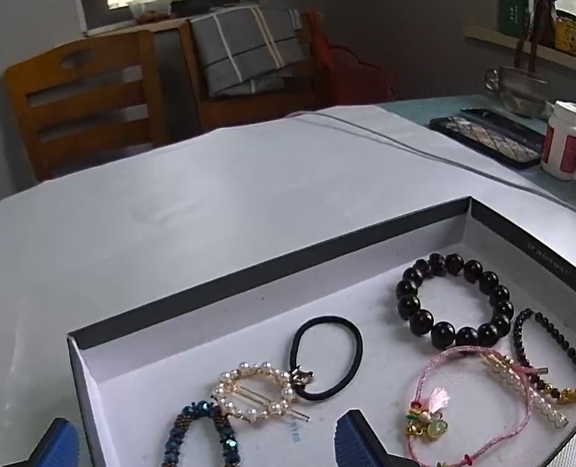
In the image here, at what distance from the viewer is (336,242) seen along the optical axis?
0.835 ft

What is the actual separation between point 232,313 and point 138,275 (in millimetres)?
99

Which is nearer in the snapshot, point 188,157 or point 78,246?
point 78,246

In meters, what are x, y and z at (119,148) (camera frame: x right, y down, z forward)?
(-0.452, -0.251, 1.087)

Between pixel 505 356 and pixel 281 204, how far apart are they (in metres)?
0.232

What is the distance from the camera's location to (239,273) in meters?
0.226

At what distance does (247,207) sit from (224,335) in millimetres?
163

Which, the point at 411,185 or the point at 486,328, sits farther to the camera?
the point at 411,185

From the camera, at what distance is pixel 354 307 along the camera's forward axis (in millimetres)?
257

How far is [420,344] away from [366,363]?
0.037 meters

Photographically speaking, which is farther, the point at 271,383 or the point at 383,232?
the point at 383,232

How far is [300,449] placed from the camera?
0.574ft

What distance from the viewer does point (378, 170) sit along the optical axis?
44.1 centimetres

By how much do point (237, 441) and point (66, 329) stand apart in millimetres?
146

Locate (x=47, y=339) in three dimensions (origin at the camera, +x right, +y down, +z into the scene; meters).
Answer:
(-0.157, 0.066, 0.237)

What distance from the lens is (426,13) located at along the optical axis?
1052 mm

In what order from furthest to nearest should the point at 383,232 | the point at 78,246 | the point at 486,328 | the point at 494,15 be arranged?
the point at 494,15 > the point at 78,246 > the point at 383,232 > the point at 486,328

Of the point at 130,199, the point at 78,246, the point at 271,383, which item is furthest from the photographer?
the point at 130,199

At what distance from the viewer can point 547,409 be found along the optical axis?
0.186m

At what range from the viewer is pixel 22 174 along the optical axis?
1063 millimetres

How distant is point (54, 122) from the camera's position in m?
0.997

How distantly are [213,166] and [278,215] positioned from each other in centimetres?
13.4

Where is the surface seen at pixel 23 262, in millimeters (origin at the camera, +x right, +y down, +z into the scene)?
(-229, 17, 315)
